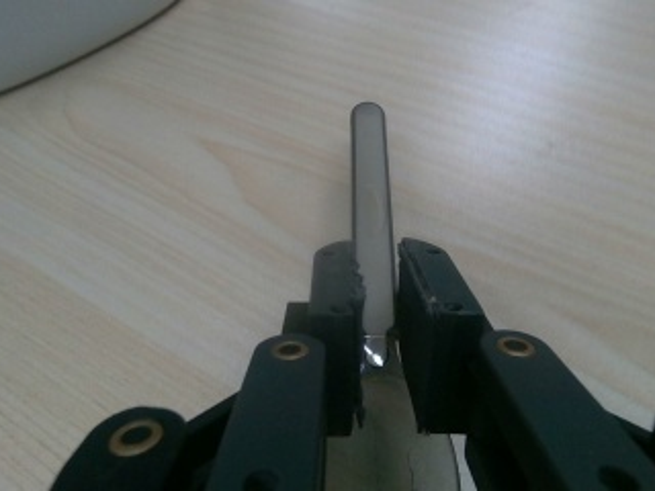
Q1. Let me know how far beyond the pale wooden table at (600, 154) the spot at pixel (588, 64) sits along the viewing direction.
A1. ~1.2 inches

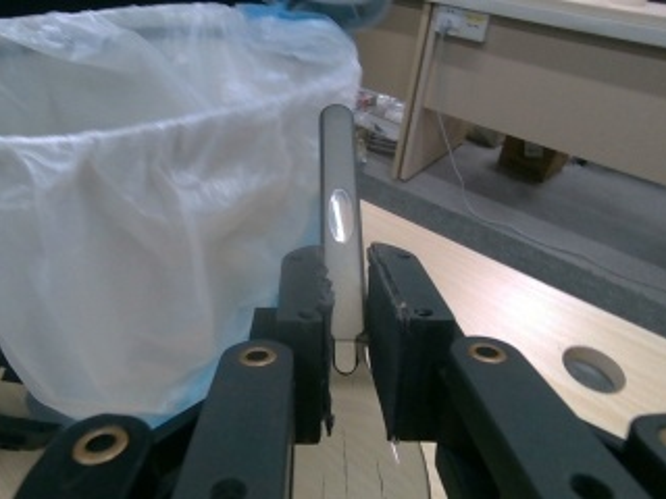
Q2. Let me know how far beyond the spot at pixel (523, 408) the pale plastic bag at (103, 208) sits along the viewing direction.
A2. ~4.0 inches

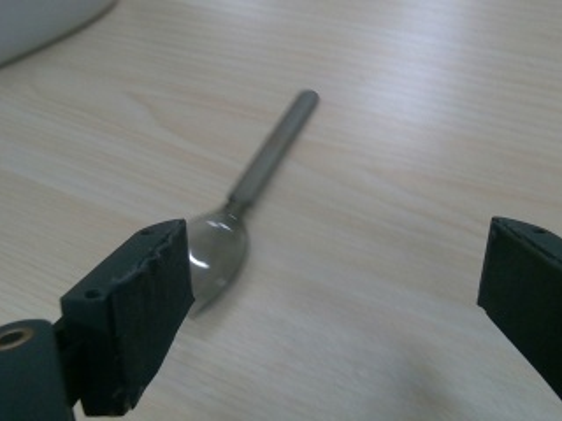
Q3. Let me know how far beyond the spoon at (241, 225) the spot at pixel (39, 27) sits along the viewing direction.
A3. ~3.2 inches

